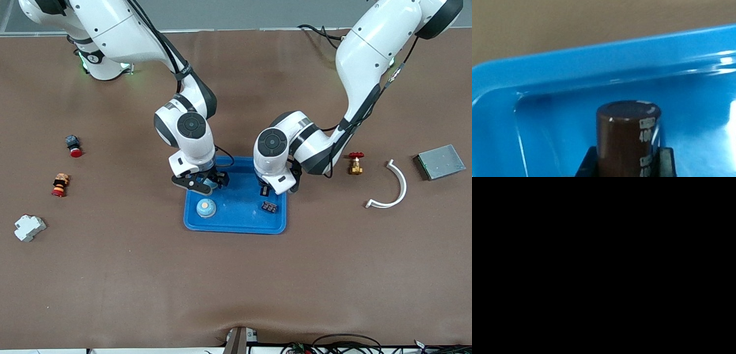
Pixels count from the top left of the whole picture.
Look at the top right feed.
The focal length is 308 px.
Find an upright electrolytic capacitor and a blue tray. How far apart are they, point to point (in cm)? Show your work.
Upright electrolytic capacitor: at (628, 140), depth ≈ 12.6 cm
Blue tray: at (481, 104), depth ≈ 14.8 cm
Gap in the image plane ≈ 7.4 cm
Depth gap = 14.8 - 12.6 = 2.2 cm
Total distance = √(gap in the image plane² + depth gap²) = √(7.4² + 2.2²) = 7.7 cm
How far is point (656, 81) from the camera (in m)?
0.166
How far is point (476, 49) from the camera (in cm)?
17.6
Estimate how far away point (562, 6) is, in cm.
16.9
